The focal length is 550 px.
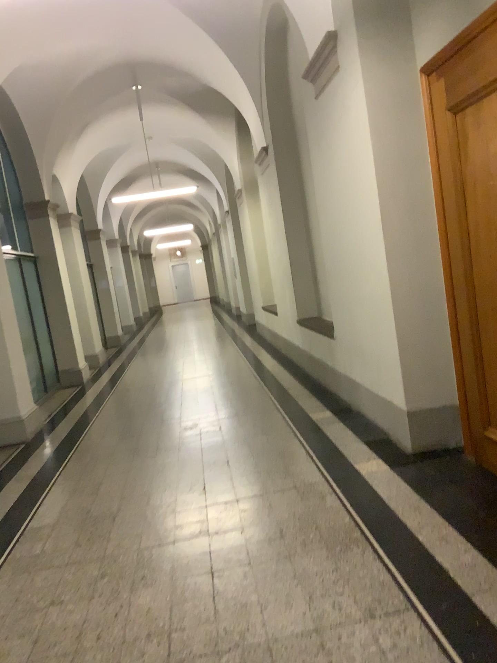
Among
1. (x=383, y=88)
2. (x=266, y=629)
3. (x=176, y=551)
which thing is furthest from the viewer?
(x=383, y=88)

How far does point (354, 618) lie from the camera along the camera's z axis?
2242 mm

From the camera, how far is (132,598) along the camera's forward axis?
8.63 feet

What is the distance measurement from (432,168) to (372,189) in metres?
0.46

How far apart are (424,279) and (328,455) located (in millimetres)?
1444

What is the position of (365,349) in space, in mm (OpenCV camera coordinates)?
(957, 207, 4492)

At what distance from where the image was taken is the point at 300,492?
11.6 feet

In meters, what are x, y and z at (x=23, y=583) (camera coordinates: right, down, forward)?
(-1.19, 1.38, 2.94)

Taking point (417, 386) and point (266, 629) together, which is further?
point (417, 386)

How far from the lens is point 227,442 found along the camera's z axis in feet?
15.6

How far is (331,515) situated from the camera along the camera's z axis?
3156 millimetres

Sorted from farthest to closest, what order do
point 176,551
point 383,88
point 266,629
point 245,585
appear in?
point 383,88, point 176,551, point 245,585, point 266,629

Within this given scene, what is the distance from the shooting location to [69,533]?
3.46 m

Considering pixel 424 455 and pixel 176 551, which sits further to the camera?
pixel 424 455

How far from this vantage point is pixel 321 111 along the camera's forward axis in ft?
15.2

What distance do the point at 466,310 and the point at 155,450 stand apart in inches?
112

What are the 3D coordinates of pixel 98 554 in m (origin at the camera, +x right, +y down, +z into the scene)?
(-0.85, 1.31, 3.13)

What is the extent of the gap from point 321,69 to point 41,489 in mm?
4021

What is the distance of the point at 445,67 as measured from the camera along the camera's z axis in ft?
10.3

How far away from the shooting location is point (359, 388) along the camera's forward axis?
4.80m

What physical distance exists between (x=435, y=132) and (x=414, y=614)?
2602 mm

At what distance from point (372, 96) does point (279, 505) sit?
108 inches

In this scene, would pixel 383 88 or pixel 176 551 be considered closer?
pixel 176 551
